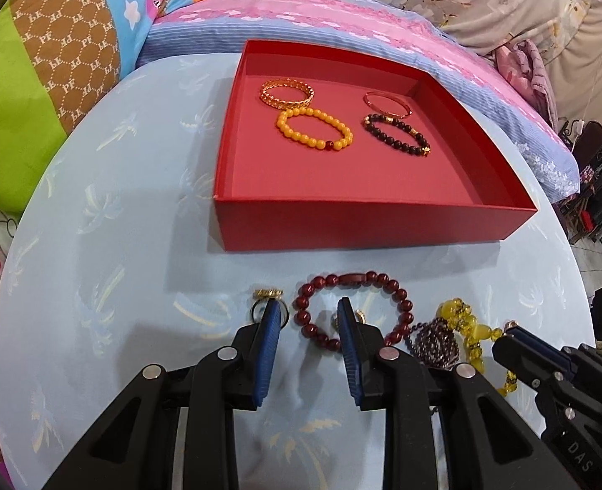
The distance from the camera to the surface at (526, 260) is 0.187 meters.
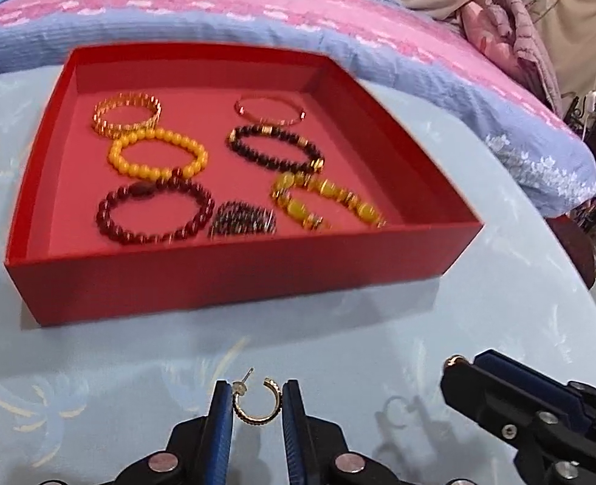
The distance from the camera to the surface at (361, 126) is 0.306 meters.
